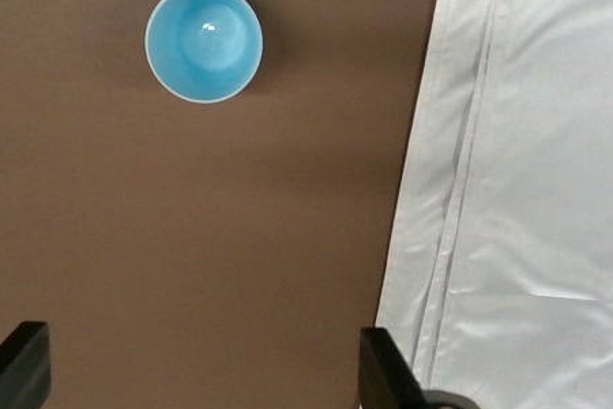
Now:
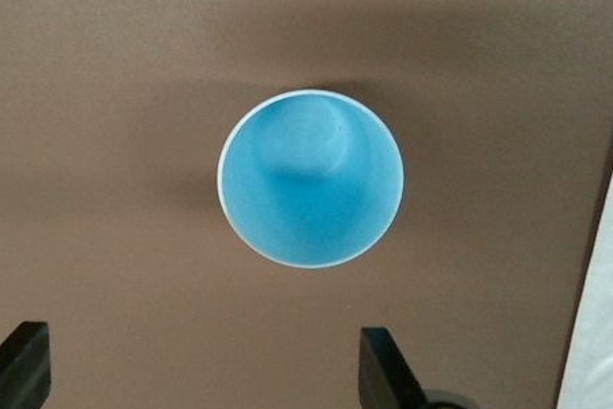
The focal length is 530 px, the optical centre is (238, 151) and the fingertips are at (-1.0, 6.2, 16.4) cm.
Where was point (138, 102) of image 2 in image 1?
[97, 7]
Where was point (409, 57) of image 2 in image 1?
out of view
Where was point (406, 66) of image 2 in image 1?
out of view
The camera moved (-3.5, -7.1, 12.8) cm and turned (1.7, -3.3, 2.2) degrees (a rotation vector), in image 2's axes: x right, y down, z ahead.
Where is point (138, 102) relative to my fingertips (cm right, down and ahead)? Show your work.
Same point in image 1: (97, 7)
Lens distortion: small
With the camera's turn undone = (97, 7) rotated by (-1.7, 3.3, -2.2) degrees = (125, 30)
Parallax in y = 30 - 102 = -72 px
Pixels from centre = 30 - 151 = -121 px
Depth = (focal length · move down - pixels from centre · move ahead) / parallax = (530 · (-7.1) - (-121) · 12.8) / (-72) = (-3763 - (-1548.8)) / (-72) = -2214.2 / (-72) = 30.8 cm
Right of the camera = (x - centre x) · depth / focal length = (138 - 238) · 30.8 / 530 = -5.8 cm
Down from the camera = (y - centre y) · depth / focal length = (102 - 151) · 30.8 / 530 = -2.8 cm
From the fingertips = (right, down, depth) - fingertips = (-5.8, -2.8, 30.8) - (-1.0, 6.2, 16.4) = (-4.8, -9.0, 14.4) cm
Between the fingers? no
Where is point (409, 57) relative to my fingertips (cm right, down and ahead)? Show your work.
Same point in image 1: out of view, so can't triangulate
Depth by eye ≈ 28.1 cm
Right of the camera = (x - centre x) · depth / focal length = (409 - 238) · 28.1 / 530 = 9.1 cm
Down from the camera = (y - centre y) · depth / focal length = (57 - 151) · 28.1 / 530 = -5.0 cm
From the fingertips = (right, down, depth) - fingertips = (9.1, -5.0, 28.1) - (-1.0, 6.2, 16.4) = (10.1, -11.2, 11.7) cm
Between the fingers? no
